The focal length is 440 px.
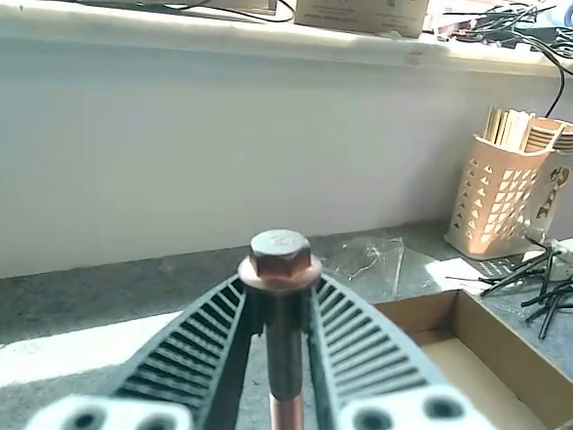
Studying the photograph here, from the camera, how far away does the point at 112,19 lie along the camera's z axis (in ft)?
1.211

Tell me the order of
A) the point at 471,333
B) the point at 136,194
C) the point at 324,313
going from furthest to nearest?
the point at 136,194 → the point at 471,333 → the point at 324,313

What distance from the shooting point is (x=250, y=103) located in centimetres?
49.6

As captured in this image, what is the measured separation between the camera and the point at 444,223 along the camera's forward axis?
0.714 metres

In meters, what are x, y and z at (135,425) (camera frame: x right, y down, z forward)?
(-0.024, 0.033, 0.069)

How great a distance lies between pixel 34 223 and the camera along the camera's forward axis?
45.1 cm

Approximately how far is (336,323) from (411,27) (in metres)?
0.558

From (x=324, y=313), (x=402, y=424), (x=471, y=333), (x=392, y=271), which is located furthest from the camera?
(x=392, y=271)

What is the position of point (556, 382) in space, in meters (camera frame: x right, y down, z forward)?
(0.216, 0.134, 0.351)

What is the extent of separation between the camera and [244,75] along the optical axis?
0.478 metres

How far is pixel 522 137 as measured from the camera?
63.3 cm

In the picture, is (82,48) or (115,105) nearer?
(82,48)

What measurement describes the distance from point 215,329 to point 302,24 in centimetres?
48.3

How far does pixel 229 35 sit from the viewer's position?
42.3cm

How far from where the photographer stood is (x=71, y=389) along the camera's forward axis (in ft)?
1.135

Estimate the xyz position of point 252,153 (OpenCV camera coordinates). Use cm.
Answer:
(-4.0, -7.4, 52.4)

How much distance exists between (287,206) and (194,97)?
18.7 centimetres

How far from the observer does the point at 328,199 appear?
60.3cm

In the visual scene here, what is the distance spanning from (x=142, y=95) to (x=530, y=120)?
1.732 ft

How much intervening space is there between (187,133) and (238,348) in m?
0.406

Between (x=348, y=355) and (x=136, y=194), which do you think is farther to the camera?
(x=136, y=194)

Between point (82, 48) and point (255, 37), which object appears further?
point (255, 37)

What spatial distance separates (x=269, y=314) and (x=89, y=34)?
13.80 inches
